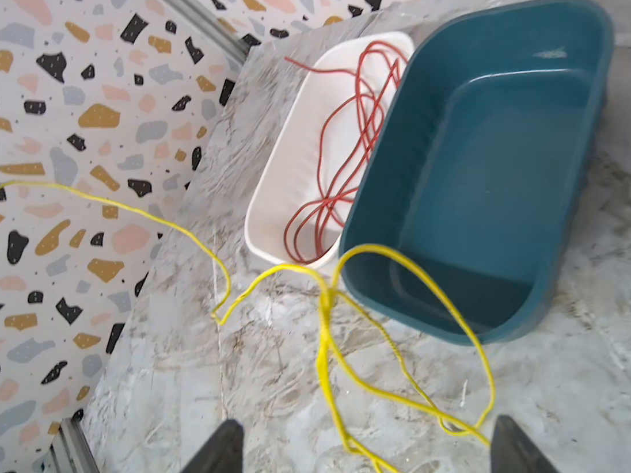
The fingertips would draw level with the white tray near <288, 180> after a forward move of 369 mm.
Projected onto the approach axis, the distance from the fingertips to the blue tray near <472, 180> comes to 255 mm.
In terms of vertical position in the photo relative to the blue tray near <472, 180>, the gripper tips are further down.
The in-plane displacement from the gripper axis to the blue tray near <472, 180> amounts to 98 mm right and 40 mm down.
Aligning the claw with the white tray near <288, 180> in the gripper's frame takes 87 mm left and 85 mm down.
